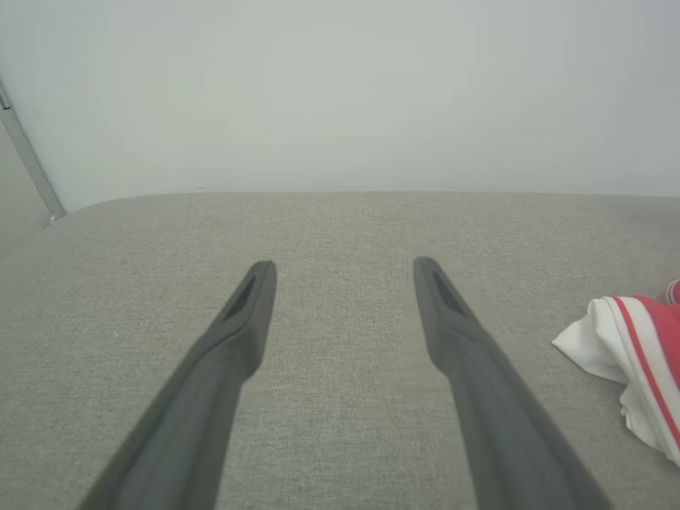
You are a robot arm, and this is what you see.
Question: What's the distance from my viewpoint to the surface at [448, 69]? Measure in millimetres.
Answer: 516

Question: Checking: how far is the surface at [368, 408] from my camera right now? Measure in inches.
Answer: 8.3

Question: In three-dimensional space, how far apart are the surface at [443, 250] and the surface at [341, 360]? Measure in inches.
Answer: 6.2

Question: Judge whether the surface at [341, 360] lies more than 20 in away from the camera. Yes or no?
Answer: no

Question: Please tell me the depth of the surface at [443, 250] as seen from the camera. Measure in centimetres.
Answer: 33.1

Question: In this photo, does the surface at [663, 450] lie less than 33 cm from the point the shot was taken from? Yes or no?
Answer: yes

